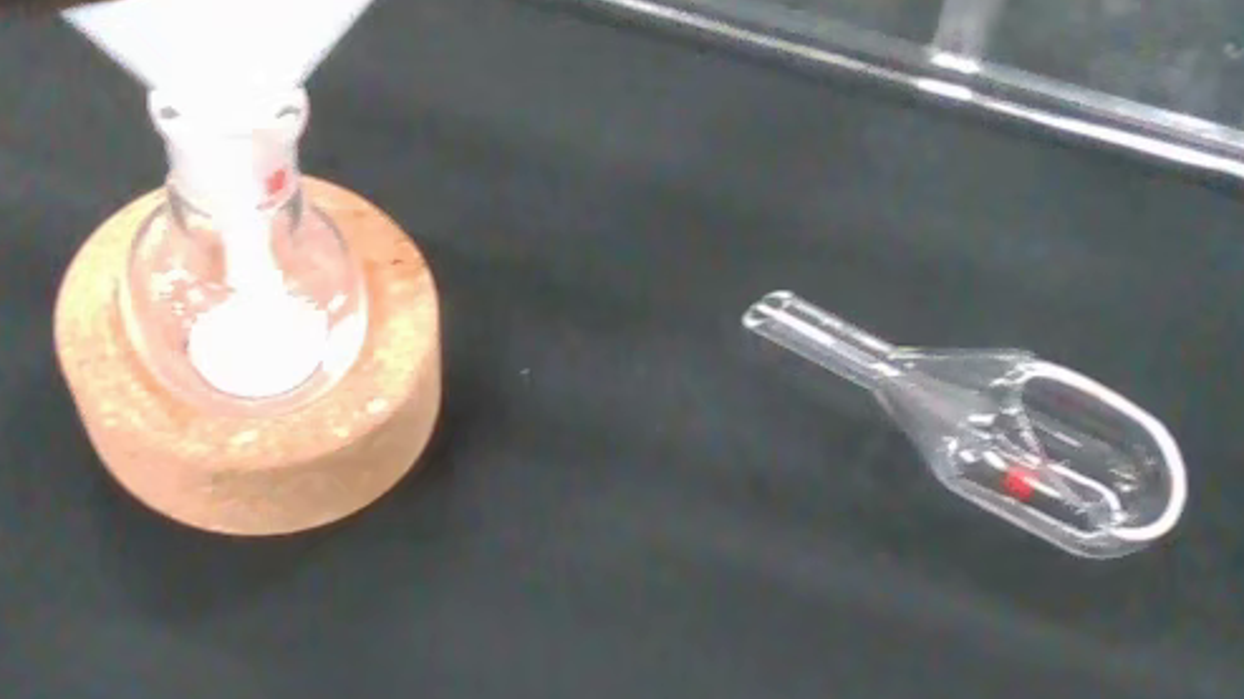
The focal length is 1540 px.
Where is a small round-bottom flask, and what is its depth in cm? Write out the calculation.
Position in the image: (243, 299)
Opposite edges: (132, 252), (349, 252)
Size in the image = 349 - 132 = 217 px
True size ≈ 4.4 cm
Distance from the camera = focal length · true size / size in the image = 1540 · 4.4 / 217 = 31.2 cm
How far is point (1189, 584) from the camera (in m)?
0.355
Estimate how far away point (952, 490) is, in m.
0.360
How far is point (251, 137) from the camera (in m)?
0.275
